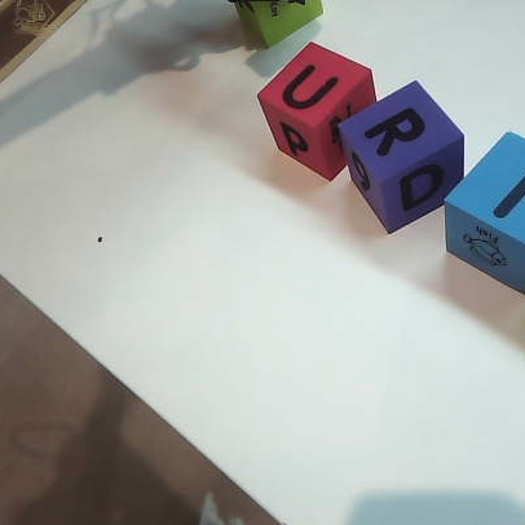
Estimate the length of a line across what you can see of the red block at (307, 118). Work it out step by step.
Physical span ≈ 6.7 cm
Edge pixels: (290, 155), (338, 54)
Span in pixels = √((338 − 290)² + (155 − 54)²) = 112 px
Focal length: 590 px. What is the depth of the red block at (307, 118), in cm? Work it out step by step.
Distance = focal length × physical span / span in pixels = 590 × 6.7 / 112 = 35.3 cm
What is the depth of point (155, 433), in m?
1.197
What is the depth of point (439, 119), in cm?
31.6
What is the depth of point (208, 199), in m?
0.404
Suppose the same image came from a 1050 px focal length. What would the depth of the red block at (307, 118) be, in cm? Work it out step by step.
Distance = focal length × physical span / span in pixels = 1050 × 6.7 / 112 = 62.8 cm
